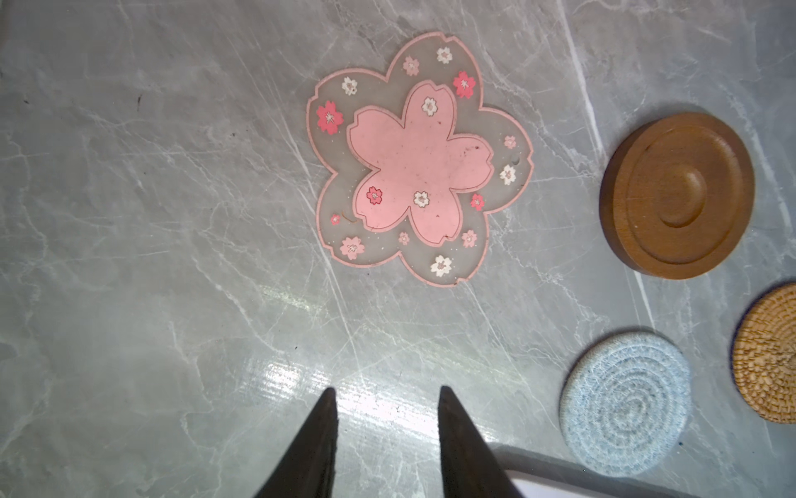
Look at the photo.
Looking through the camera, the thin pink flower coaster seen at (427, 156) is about 7.4 inches away.
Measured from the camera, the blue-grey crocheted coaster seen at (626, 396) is 8.4 inches away.
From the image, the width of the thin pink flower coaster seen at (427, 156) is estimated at 5.9 inches.
